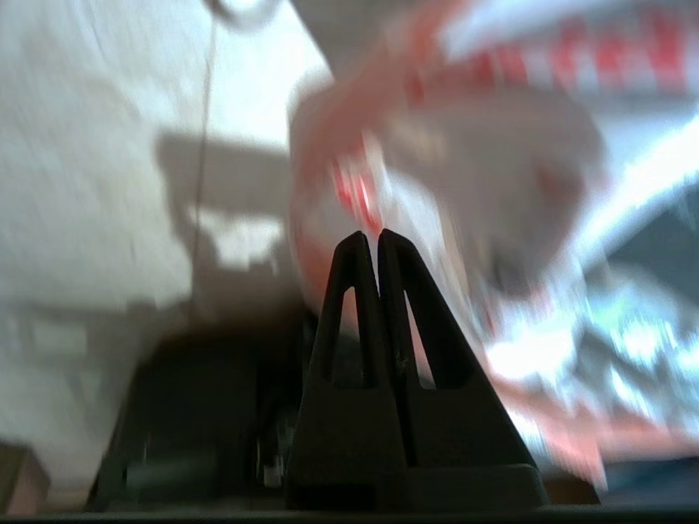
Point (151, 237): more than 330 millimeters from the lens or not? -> yep
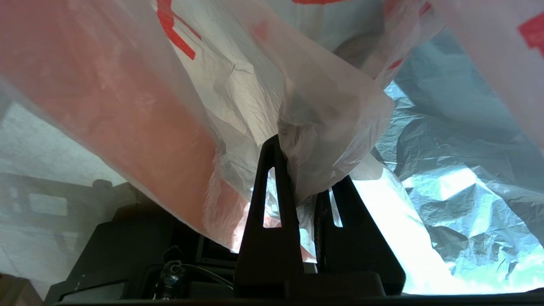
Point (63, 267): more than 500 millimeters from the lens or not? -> yep
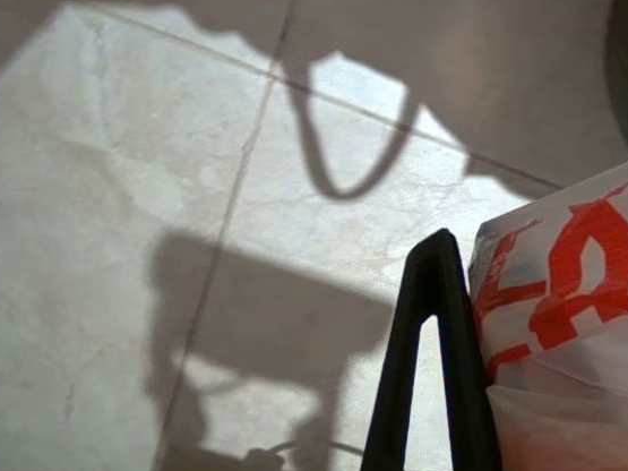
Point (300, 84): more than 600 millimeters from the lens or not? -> nope
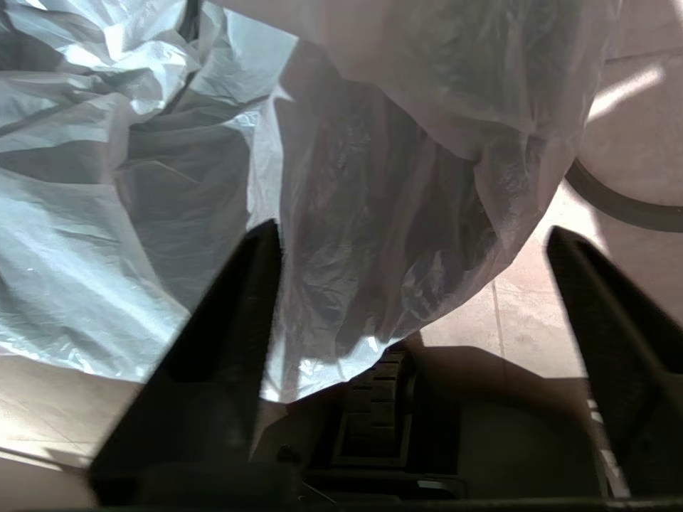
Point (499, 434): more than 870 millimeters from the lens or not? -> nope
